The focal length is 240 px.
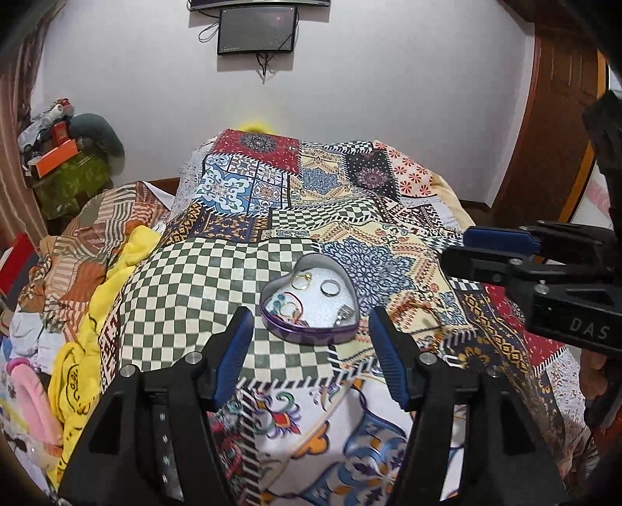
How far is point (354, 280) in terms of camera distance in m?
0.294

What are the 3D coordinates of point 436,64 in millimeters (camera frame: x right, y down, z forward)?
(791, -1186, 1009)

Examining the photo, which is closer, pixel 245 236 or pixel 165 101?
pixel 245 236

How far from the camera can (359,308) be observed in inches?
8.82

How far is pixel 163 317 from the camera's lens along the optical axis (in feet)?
0.698

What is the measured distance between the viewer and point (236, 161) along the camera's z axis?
0.518 metres

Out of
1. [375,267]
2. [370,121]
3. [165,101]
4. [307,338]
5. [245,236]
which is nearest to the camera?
[307,338]

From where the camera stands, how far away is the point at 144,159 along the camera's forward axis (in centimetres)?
117.9

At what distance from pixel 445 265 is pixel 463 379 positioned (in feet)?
0.255

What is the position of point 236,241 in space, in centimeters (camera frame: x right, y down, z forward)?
(-10.4, -1.3, 32.0)

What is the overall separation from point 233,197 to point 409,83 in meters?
1.363

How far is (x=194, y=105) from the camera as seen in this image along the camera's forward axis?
1.051m

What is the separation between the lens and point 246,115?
1.164 meters

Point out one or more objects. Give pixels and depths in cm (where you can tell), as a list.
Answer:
- silver ring (330, 288)
- yellow cloth (128, 257): 35.9 cm
- purple heart-shaped tin (307, 335): 21.8 cm
- patchwork bedspread (349, 202): 44.7 cm
- gold ring (301, 279)
- screen (256, 27)

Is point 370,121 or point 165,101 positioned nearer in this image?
point 165,101

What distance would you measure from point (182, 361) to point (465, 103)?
6.345ft

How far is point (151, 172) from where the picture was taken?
1249 millimetres

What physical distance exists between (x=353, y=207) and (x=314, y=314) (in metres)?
0.248
